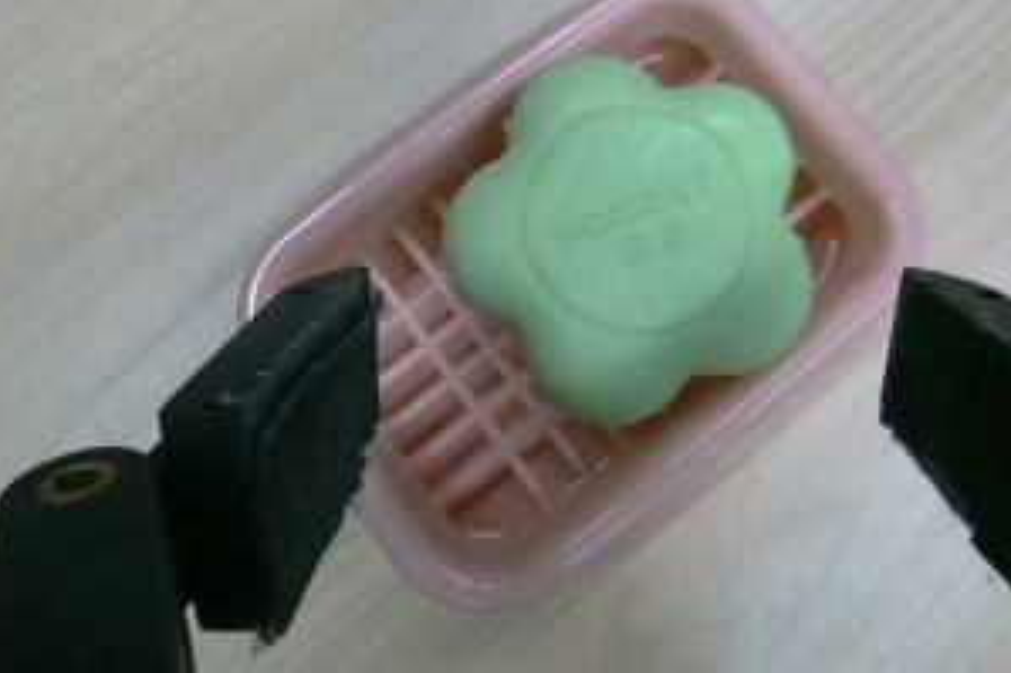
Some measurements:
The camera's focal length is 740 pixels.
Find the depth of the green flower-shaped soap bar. I'd estimate 12.1 centimetres.
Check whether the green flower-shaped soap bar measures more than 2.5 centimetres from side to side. Yes
